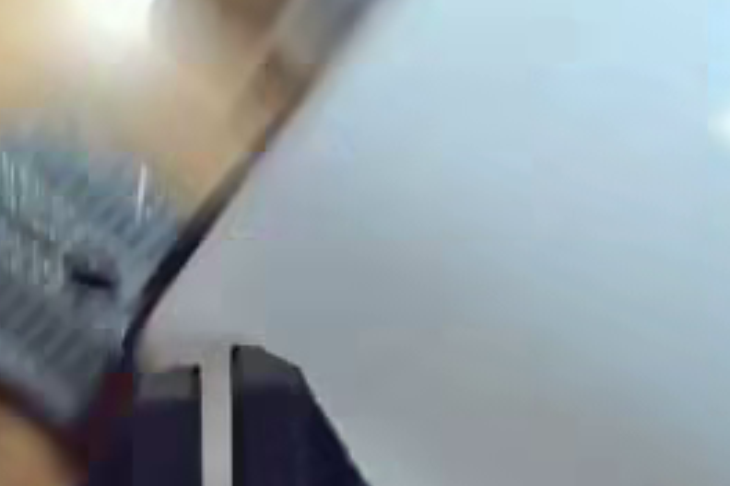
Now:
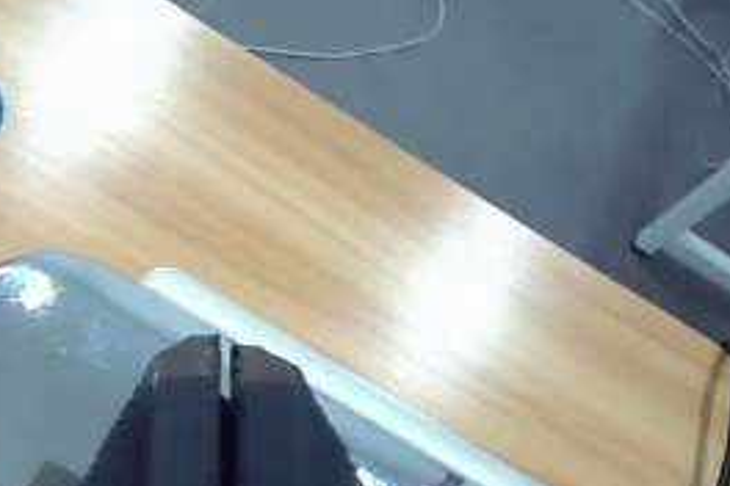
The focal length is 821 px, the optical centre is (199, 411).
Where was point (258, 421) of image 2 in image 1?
on the gripper
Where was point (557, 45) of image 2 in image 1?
out of view
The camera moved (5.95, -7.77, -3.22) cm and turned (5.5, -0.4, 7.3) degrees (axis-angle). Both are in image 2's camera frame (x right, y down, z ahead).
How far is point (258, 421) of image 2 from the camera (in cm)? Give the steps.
In image 1: it moves with the camera, so can't triangulate
Depth: about 8.8 cm
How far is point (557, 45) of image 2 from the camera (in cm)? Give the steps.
In image 1: out of view, so can't triangulate
Depth: about 194.6 cm
